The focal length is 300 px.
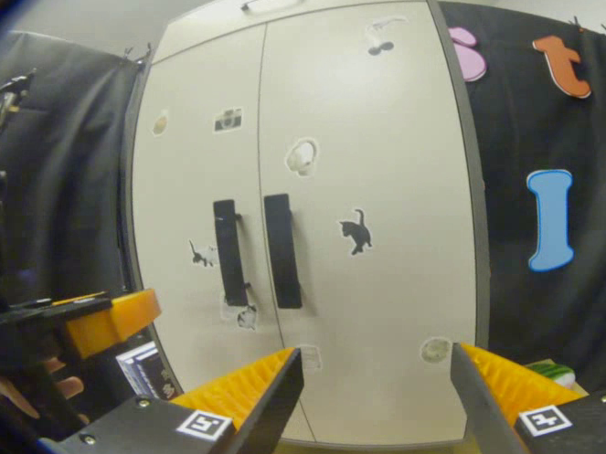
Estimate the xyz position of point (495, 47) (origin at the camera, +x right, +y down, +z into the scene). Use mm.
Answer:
(490, -584, 532)

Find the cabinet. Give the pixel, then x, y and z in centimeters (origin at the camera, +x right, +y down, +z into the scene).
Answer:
(355,168), at (5.8, -7.6, 32.6)

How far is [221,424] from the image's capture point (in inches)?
2.83

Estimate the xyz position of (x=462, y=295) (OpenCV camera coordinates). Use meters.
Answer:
(0.184, 0.094, 0.298)

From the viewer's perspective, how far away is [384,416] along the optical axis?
344 millimetres

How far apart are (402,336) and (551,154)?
649 millimetres

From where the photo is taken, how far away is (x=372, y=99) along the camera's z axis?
1.030ft

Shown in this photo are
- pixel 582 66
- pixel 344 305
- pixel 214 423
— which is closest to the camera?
pixel 214 423

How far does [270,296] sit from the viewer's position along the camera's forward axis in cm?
37.0

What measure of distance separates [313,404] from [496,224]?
60.9cm

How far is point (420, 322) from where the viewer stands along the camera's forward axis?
0.32m

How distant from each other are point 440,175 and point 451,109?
9.6 centimetres

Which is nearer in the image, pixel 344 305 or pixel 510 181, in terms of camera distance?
pixel 344 305

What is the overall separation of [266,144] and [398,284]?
0.837ft

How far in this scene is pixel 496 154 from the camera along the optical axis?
0.58 meters

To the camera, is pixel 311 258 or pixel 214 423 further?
pixel 311 258

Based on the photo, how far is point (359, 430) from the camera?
1.179ft

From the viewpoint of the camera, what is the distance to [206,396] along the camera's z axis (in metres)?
0.10
